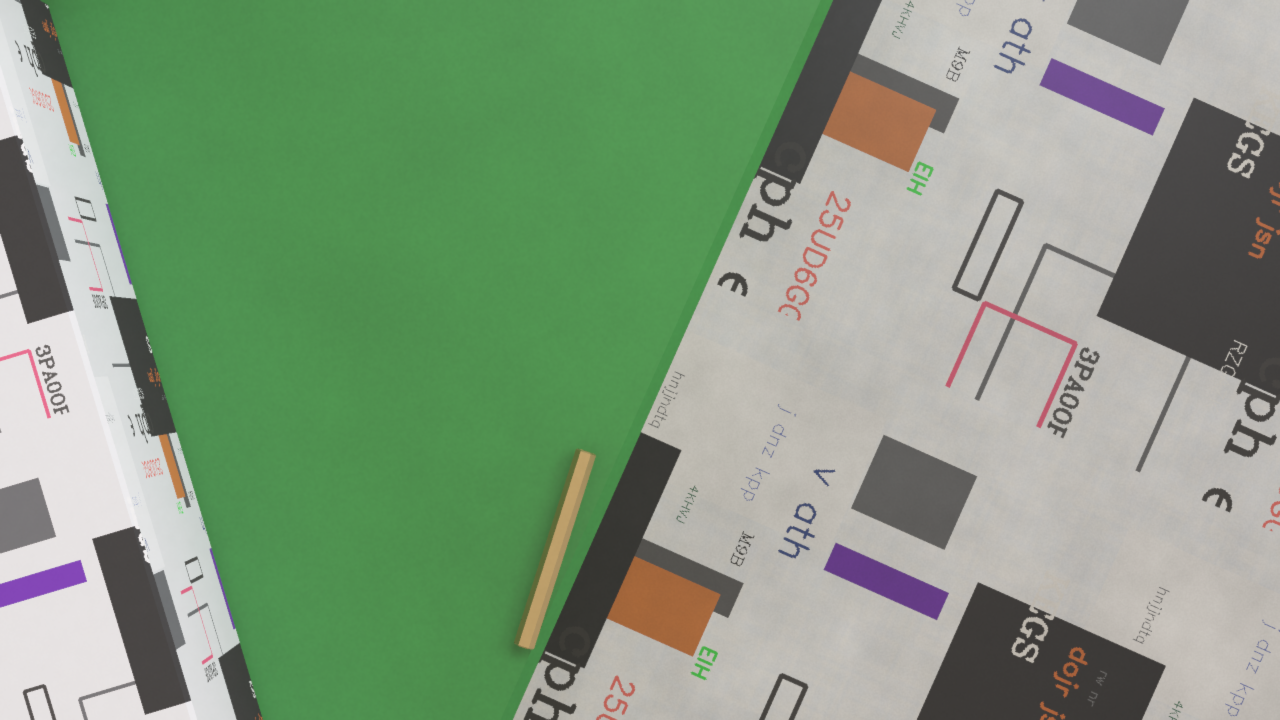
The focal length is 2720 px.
### For the log: distance between pixel (x=112, y=466) and pixel (x=498, y=167), in inches? Reply in plain English.
~3.7 in

### what's the real distance pixel (x=93, y=333) to pixel (x=165, y=562)
(in inches) Reply in plain English.
~1.5 in

### What is the direct line distance between pixel (x=1214, y=469) and pixel (x=118, y=652), in inches? Reply in plain English.
I get 33.2 in.

### What's the z-distance of pixel (x=112, y=466) from the camera, in inches? Reply in plain English.
Maybe 16.2 in.

### Pixel (x=1214, y=469) closer than pixel (x=118, y=652)? Answer yes or no.
no

### From the camera, how far is pixel (x=3, y=85), in inches? Reply in plain English.
About 16.2 in from the camera.

### In this picture, how far from the camera is pixel (x=93, y=333), in inches? Reply in plain English.
Somewhere near 16.6 in.

